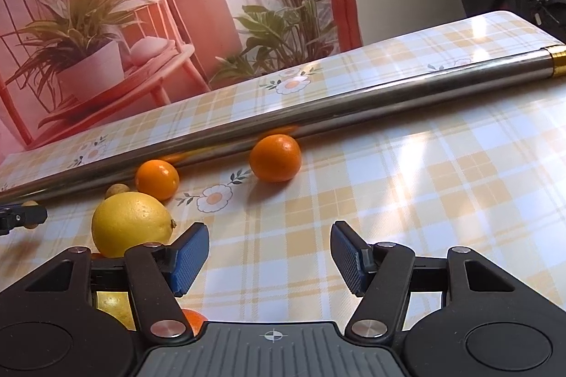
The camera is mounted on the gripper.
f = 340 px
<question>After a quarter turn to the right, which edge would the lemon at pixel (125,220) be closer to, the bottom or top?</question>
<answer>Top</answer>
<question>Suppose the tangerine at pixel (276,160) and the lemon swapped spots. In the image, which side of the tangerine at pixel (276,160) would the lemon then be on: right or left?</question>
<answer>Right</answer>
